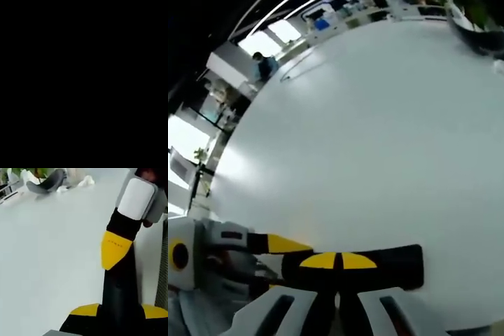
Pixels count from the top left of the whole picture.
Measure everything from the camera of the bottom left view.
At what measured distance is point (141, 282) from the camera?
5.36 inches

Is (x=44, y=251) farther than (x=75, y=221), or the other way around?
(x=75, y=221)

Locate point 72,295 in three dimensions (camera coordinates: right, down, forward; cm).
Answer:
(-1.7, 5.2, 14.9)

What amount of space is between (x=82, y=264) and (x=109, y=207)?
174 mm

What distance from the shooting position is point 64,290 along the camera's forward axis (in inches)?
6.14

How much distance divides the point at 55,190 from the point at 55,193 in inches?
1.69

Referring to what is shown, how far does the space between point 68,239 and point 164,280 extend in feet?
0.563

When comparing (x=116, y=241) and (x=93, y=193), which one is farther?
(x=93, y=193)

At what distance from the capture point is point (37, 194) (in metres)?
0.516

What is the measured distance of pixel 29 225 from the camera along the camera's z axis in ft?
1.012

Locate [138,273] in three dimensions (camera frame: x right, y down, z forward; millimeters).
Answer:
(68, 28, 146)

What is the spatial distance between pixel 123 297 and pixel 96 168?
0.945m

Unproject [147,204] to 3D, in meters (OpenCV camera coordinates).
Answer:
(0.043, -0.034, 0.075)

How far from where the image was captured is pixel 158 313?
7.6 centimetres

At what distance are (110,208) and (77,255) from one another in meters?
0.152

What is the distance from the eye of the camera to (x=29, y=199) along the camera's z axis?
0.494 metres

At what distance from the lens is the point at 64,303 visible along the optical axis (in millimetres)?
144

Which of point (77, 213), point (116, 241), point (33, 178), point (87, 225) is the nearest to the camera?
point (116, 241)

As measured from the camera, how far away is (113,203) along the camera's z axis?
295 mm

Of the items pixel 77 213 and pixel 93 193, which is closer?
pixel 77 213

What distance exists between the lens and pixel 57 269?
183 millimetres

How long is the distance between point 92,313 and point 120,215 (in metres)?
0.080

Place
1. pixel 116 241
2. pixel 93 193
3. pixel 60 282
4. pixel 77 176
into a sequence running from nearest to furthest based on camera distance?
pixel 116 241, pixel 60 282, pixel 93 193, pixel 77 176
